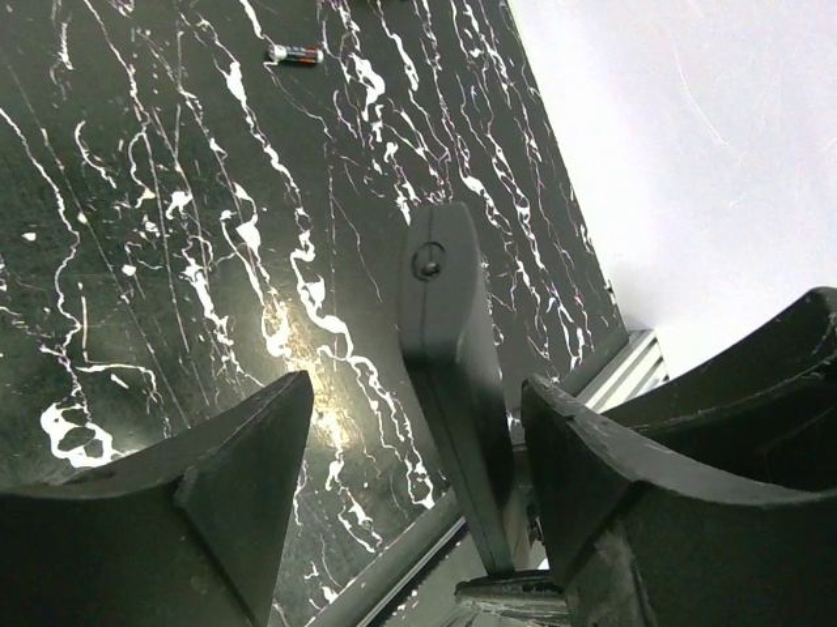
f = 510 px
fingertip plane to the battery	31.1 centimetres
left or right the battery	left
